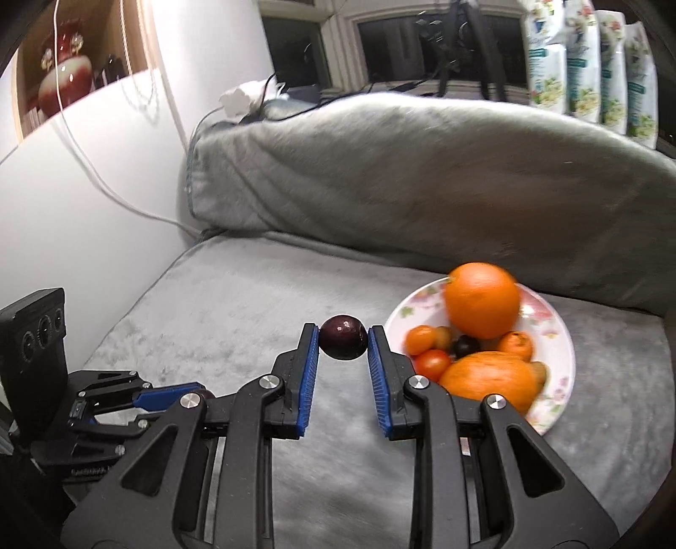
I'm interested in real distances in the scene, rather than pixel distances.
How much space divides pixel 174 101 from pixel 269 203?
31.4cm

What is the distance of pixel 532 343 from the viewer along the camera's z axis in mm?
172

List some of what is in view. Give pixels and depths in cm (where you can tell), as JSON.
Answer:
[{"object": "red tomato", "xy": [432, 364], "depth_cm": 18.7}, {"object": "large orange", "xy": [481, 300], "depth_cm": 18.2}, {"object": "flowered plate", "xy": [562, 338]}, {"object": "grey back cushion", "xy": [421, 177], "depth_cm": 23.1}]

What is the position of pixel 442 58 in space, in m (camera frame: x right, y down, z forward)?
(0.128, -0.258, 0.227)

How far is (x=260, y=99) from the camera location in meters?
0.315

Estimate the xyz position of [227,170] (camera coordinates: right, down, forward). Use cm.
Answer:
(-19.2, -16.4, 39.5)

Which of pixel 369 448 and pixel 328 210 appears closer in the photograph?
pixel 369 448

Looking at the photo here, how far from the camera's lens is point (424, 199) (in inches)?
9.63

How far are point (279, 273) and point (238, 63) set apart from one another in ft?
1.706

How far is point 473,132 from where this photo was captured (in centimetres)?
18.6

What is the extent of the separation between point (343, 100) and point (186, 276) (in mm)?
377

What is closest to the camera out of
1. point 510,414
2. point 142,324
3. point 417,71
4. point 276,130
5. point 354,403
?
point 510,414

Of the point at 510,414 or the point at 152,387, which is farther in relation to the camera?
the point at 152,387

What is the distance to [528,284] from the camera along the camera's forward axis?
0.243 meters

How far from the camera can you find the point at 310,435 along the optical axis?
185mm

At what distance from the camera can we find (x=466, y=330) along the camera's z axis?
0.199 m

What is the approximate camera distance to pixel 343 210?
306mm

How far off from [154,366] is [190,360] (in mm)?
64
